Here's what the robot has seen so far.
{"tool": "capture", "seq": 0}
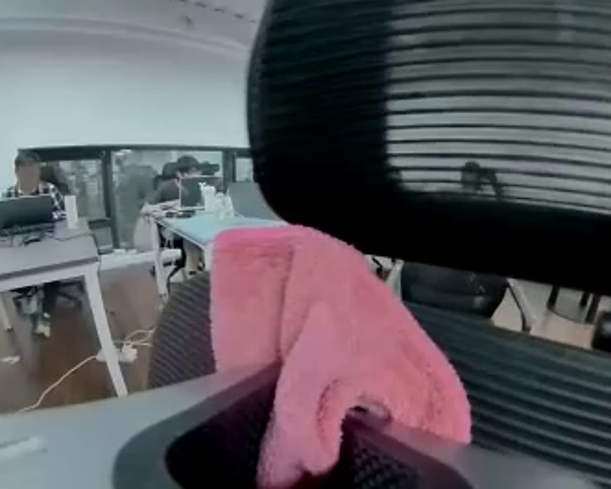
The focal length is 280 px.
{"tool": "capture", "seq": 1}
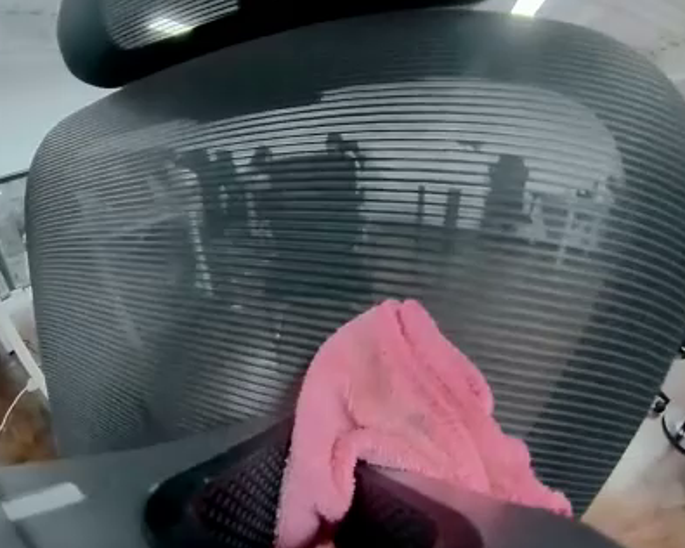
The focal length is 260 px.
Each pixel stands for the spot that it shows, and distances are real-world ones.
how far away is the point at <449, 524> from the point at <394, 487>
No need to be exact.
2 centimetres
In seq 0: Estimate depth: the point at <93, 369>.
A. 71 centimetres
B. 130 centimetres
B
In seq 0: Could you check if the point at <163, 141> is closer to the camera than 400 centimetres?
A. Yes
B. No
A
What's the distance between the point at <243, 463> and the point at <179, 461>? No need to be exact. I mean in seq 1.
2 centimetres
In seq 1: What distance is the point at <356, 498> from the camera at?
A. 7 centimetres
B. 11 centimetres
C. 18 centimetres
A
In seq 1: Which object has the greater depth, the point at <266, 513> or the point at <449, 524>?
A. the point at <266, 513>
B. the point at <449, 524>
A
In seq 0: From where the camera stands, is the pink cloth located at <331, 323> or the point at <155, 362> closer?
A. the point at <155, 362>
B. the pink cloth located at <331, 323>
B
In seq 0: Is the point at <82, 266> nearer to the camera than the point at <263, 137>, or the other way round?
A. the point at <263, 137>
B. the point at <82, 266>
A
